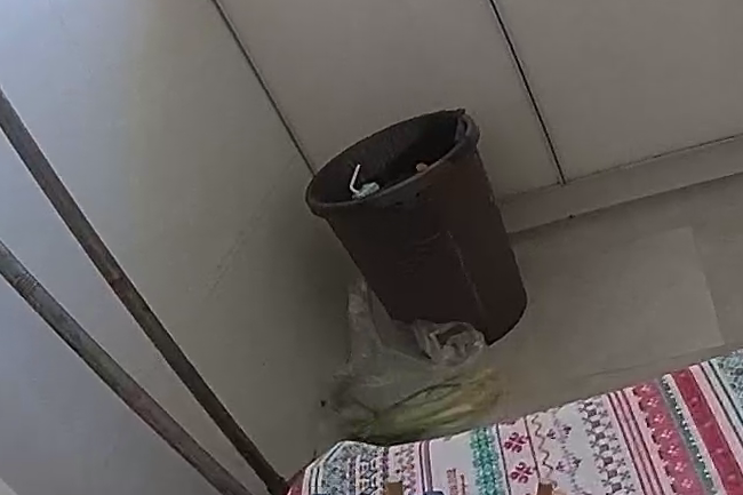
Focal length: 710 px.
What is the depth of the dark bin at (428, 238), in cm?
99.1
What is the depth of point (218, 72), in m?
1.005
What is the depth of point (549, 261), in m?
1.122
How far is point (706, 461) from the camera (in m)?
0.395
